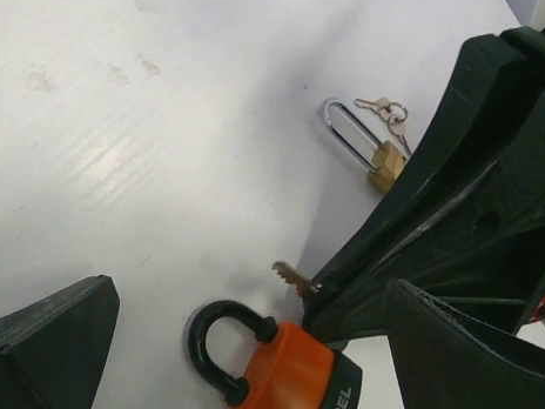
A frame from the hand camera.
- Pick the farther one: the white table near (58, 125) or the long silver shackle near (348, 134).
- The long silver shackle is the farther one.
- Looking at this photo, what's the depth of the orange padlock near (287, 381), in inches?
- The orange padlock near (287, 381) sits about 6.5 in away.
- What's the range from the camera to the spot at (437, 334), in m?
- That's 0.103 m.
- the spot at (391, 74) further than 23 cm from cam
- yes
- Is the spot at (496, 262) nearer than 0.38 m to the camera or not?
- yes
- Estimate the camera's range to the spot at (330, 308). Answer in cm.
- Around 17.9 cm.
